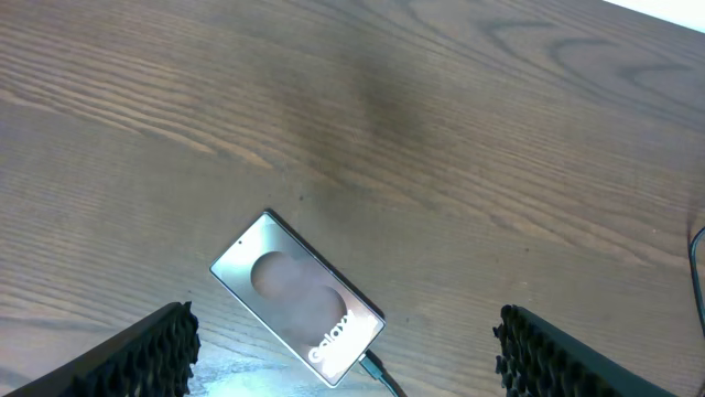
Prompt: Estimate depth: the phone located at (x=278, y=276). Report lengths in cm. No need to be exact. Return JSON.
Response: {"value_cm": 35}

Prompt: Must the end effector translate rightward to align with the phone located at (x=278, y=276)? Return JSON.
Response: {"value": false}

